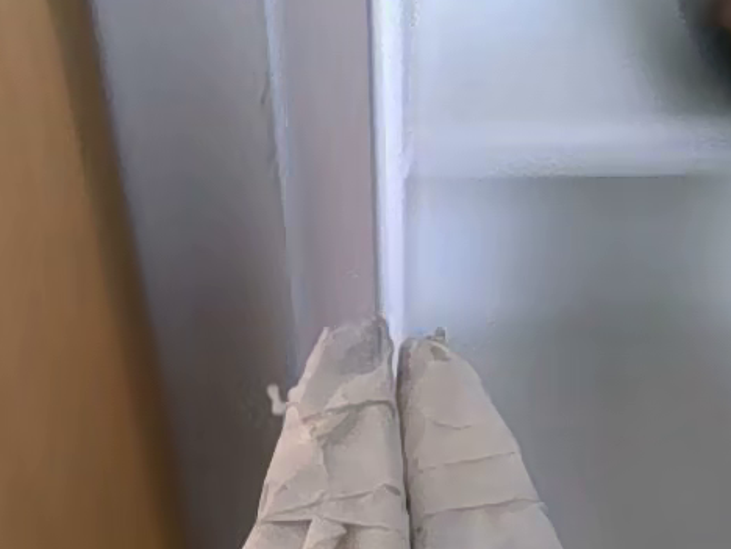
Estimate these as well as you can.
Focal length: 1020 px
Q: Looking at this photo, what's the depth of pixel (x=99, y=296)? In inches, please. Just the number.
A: 17
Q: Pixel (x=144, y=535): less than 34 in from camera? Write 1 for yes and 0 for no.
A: 1
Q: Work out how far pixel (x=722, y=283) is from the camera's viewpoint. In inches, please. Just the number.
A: 48
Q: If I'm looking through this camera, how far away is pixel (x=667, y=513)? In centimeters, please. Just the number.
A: 97
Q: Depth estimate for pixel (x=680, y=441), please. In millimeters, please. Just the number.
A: 1064
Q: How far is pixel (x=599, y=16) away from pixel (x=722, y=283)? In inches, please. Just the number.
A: 19
